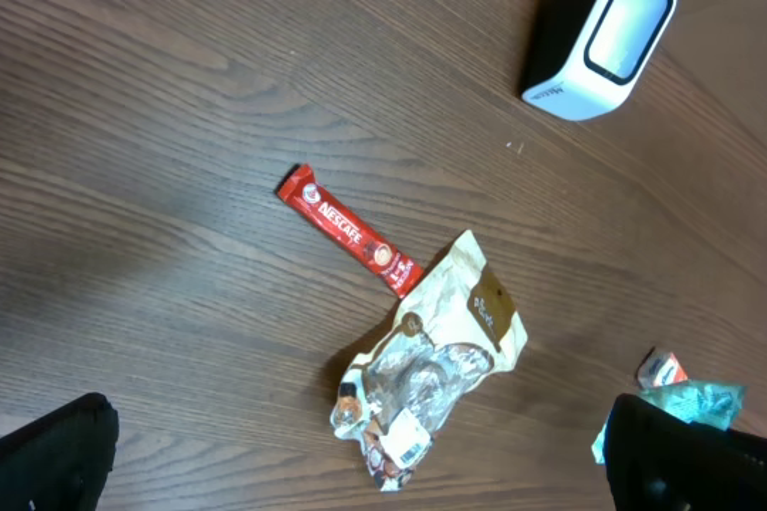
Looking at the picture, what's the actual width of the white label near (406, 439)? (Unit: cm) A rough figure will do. About 4 cm, judging by the image.
